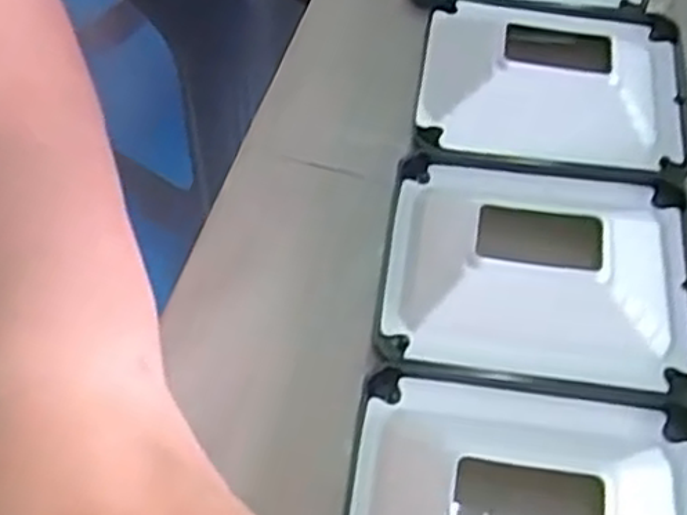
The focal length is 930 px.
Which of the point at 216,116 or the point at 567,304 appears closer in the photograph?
the point at 567,304

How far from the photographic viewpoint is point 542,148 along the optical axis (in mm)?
263

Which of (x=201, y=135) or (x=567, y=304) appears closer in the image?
(x=567, y=304)

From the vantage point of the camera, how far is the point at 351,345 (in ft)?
0.870

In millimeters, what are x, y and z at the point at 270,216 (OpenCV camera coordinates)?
(-21, -12, 269)

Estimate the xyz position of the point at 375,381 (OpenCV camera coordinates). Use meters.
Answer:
(0.008, 0.030, 0.226)

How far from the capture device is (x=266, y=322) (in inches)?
10.43

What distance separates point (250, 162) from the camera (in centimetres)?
27.3

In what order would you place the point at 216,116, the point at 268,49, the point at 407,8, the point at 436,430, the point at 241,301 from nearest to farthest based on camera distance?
the point at 436,430
the point at 241,301
the point at 407,8
the point at 268,49
the point at 216,116

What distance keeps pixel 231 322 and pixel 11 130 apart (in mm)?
85

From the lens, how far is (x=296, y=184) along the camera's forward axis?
0.891 ft

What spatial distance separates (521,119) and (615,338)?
73 mm

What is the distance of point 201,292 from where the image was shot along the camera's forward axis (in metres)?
0.261

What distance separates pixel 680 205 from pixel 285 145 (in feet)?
0.377

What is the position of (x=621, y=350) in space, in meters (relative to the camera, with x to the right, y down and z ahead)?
(0.068, 0.023, 0.228)

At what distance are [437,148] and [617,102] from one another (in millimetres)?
54

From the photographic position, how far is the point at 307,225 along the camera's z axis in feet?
0.883

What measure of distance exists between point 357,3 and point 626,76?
9.8 cm

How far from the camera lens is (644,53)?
0.296m

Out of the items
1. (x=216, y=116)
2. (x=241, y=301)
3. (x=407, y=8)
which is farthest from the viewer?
(x=216, y=116)

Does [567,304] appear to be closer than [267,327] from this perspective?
Yes

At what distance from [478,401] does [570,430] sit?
0.022 meters

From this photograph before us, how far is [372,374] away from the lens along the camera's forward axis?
0.743 feet
